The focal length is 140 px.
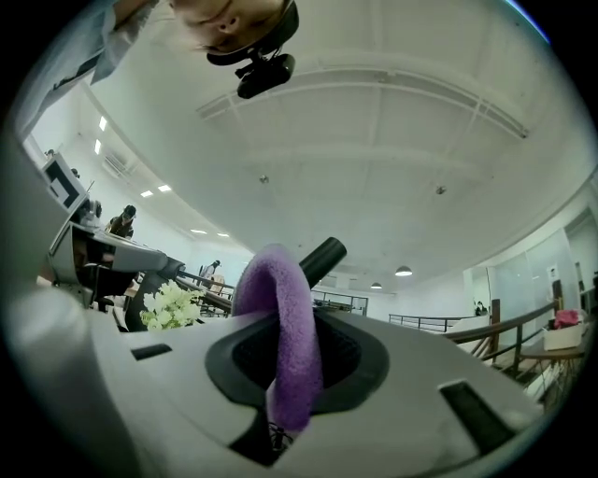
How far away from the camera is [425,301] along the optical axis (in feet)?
12.686

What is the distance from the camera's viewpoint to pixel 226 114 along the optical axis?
1856 millimetres

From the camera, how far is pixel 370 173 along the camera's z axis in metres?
2.511

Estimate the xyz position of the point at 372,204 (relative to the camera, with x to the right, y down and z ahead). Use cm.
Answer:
(176.3, -75.5, 318.9)

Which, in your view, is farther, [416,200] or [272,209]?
[272,209]

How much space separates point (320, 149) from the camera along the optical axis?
2.352m

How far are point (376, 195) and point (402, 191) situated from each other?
23.18 inches

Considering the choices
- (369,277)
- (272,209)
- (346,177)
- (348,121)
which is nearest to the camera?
(348,121)

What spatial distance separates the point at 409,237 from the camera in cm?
372.1

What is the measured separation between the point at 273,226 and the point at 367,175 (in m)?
3.179

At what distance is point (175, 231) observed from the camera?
17.893ft

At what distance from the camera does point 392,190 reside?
8.806 feet

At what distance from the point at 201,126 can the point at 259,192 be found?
2.059 m

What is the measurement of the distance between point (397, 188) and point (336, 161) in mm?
1438

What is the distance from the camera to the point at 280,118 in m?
1.928

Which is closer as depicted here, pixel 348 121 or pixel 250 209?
pixel 348 121

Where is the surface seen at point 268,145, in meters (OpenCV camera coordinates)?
(-0.609, -1.753, 2.419)

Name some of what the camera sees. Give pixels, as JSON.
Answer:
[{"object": "cloth", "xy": [285, 337]}]
